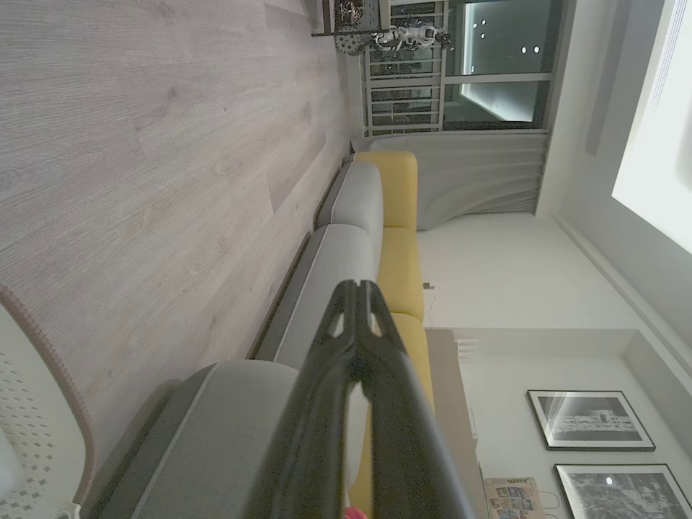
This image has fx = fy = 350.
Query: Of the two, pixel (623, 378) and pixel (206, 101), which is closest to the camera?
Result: pixel (206, 101)
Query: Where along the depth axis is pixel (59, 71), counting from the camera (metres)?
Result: 0.52
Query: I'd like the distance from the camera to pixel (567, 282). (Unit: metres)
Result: 2.81
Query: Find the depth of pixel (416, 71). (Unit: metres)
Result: 3.51
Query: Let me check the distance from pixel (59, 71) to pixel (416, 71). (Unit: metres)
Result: 3.61
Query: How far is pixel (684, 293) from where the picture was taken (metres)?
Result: 2.29
